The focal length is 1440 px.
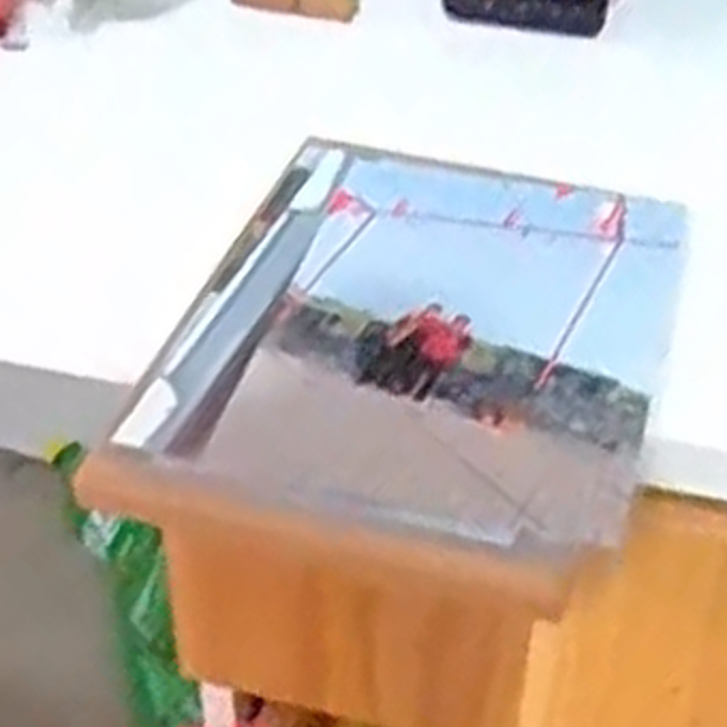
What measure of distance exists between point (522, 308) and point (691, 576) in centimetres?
10.9

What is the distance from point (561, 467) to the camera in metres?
0.430

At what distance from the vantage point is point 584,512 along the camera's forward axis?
417 millimetres

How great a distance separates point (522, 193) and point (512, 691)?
0.191 meters

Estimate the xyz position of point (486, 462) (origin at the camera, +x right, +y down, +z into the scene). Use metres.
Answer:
(0.037, 0.030, 0.431)

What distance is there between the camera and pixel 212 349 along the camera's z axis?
0.478 metres

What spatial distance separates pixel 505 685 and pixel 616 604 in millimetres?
68

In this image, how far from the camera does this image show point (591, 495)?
42.3 cm

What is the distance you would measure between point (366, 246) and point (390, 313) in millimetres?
41

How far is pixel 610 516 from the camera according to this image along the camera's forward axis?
1.371 ft

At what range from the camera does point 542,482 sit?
42.5 cm

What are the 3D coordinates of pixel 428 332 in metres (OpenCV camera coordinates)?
(0.022, -0.010, 0.482)

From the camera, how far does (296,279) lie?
1.655ft

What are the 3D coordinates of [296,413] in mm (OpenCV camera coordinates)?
(-21, 16, 451)

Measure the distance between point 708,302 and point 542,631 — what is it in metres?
0.233

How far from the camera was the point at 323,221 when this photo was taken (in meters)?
0.532

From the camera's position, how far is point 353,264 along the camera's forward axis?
51.3 cm
